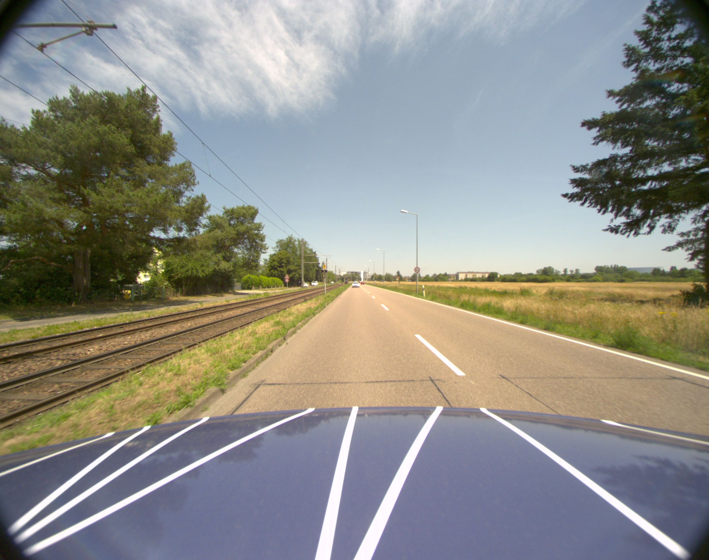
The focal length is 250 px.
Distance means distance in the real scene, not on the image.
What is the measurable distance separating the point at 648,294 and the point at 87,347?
34233 millimetres

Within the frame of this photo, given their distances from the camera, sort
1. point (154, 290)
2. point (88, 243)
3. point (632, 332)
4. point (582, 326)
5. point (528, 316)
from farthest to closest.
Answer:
1. point (154, 290)
2. point (88, 243)
3. point (528, 316)
4. point (582, 326)
5. point (632, 332)

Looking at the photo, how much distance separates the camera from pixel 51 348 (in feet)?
24.7

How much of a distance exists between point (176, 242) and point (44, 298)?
8.07 meters

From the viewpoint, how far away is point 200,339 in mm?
8828

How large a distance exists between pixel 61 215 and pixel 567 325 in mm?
22409

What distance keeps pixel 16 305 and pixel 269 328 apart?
18.3 metres

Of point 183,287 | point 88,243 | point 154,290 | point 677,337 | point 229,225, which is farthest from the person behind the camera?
point 229,225

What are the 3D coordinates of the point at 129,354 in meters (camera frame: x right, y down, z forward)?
(-6.09, 1.92, 6.70)

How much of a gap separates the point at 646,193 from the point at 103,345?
2538 centimetres

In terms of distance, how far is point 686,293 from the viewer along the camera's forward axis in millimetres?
14898

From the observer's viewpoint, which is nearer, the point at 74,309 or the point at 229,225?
the point at 74,309

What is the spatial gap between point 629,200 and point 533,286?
55.9ft

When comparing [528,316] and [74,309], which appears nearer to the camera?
[528,316]

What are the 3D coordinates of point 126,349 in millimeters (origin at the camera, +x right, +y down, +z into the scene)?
(-6690, 1947, 7271)

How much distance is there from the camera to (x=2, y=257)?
15.6m

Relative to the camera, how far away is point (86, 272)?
17172mm

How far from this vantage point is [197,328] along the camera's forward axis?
10439 mm

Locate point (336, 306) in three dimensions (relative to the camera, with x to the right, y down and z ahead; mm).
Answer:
(-1235, 1526, 15842)

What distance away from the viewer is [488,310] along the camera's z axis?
11.3 meters

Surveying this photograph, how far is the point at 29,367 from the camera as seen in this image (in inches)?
229

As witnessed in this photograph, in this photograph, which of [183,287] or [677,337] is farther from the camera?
[183,287]

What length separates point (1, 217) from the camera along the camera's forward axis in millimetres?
11421
